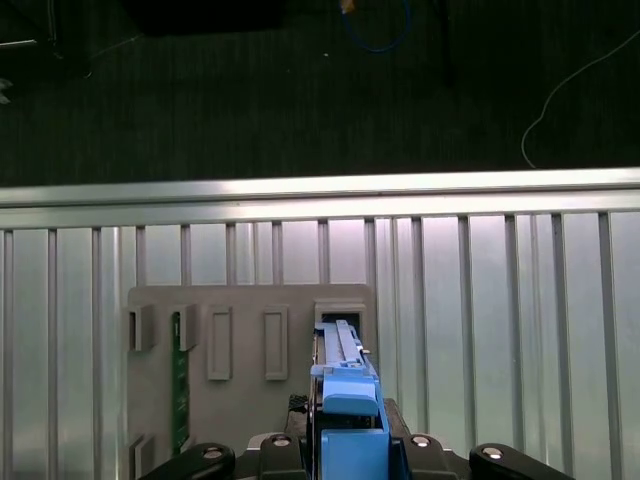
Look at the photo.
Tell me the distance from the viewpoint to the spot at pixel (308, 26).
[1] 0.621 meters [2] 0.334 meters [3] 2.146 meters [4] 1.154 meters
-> 4
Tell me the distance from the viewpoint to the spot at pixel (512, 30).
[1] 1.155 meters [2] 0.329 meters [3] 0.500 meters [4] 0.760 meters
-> 1
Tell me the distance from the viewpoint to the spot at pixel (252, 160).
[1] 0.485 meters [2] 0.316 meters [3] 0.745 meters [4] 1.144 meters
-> 4
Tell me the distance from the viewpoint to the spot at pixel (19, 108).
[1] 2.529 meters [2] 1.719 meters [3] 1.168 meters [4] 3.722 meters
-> 3
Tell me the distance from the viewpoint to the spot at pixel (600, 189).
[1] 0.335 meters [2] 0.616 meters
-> 1
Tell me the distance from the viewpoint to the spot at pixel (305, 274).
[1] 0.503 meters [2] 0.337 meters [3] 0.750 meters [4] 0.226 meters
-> 2
